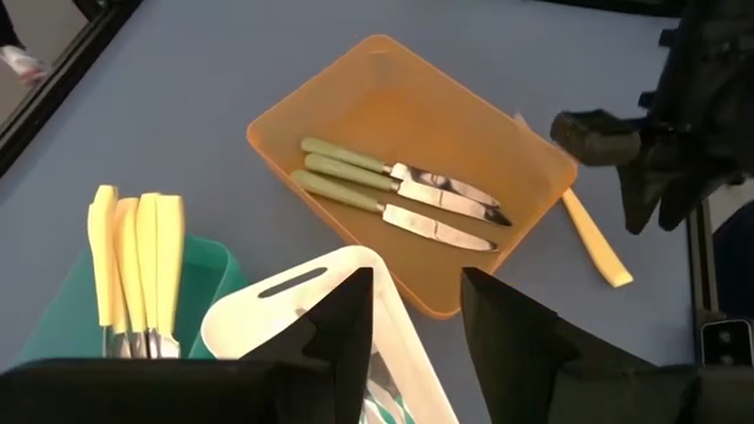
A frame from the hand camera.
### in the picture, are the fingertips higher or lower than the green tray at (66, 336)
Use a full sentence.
In the picture, the fingertips appear higher than the green tray at (66, 336).

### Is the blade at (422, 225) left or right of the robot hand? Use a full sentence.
Compared with the jaws, the blade at (422, 225) is off to the right.

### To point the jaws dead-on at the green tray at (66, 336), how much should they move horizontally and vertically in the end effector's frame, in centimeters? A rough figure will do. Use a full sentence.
The sideways and vertical offset from the gripper's axis to the green tray at (66, 336) is 26 centimeters to the left and 14 centimeters down.

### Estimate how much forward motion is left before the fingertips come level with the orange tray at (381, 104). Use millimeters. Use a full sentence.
The remaining forward travel before the fingers are even with the orange tray at (381, 104) is 366 millimeters.

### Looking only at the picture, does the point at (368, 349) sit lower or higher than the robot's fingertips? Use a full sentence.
In the picture, the point at (368, 349) appears lower than the robot's fingertips.

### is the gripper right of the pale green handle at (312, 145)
Yes

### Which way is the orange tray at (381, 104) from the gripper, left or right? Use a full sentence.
To center on the orange tray at (381, 104), the arm must translate left.

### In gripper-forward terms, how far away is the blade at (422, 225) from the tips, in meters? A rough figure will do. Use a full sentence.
The forward distance from the fingertips along the gripper's pointing direction to the blade at (422, 225) is 0.26 meters.

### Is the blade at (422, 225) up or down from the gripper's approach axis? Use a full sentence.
For pointing at the blade at (422, 225), the required vertical shift in the tool frame is down.

